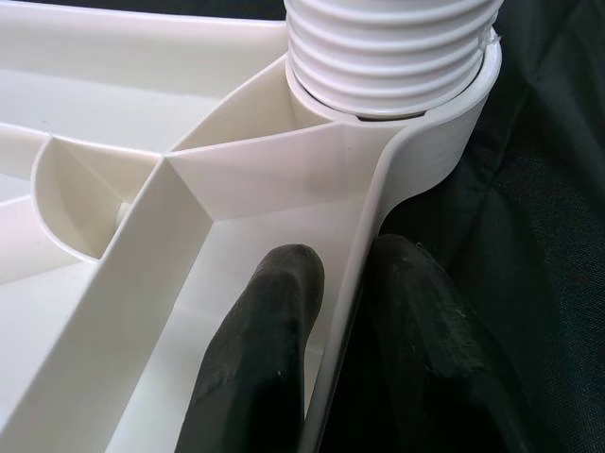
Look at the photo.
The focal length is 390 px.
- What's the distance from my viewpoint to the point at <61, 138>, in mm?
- 132 mm.
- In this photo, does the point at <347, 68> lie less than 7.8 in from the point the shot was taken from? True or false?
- True.
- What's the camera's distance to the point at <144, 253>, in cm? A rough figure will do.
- 11 cm.
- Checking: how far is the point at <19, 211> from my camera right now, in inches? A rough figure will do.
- 5 in.
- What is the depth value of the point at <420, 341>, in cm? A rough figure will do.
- 6 cm.
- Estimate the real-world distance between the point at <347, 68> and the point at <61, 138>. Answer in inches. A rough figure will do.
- 4 in.
